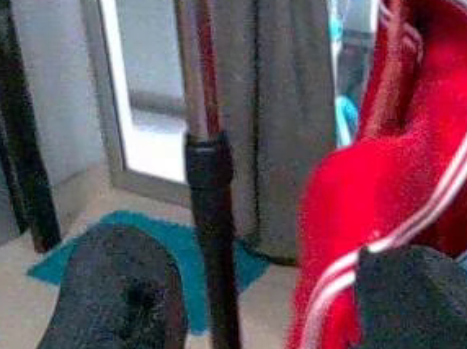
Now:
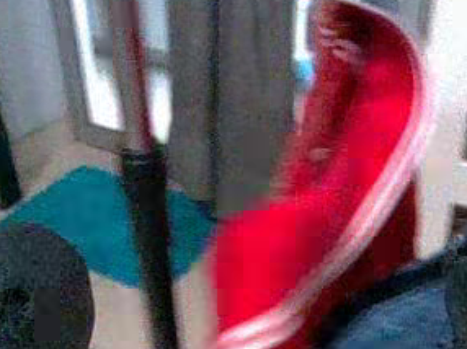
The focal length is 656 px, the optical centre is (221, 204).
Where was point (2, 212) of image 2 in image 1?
[40, 255]
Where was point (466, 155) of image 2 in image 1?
out of view
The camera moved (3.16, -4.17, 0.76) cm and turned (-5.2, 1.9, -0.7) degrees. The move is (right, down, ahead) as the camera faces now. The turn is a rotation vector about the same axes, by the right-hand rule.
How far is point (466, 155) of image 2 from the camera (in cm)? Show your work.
In image 1: out of view, so can't triangulate
Depth by eye ~ 78.9 cm
